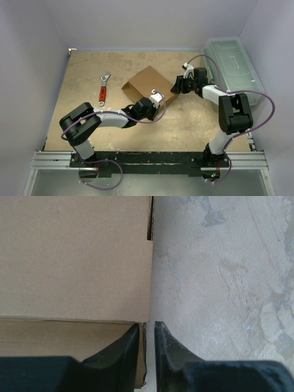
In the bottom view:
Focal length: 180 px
> To center the gripper on the box near <64, 257>, go left or right?
Left.
> Could you estimate how far the box near <64, 257> is from the camera?
Around 12.7 centimetres.
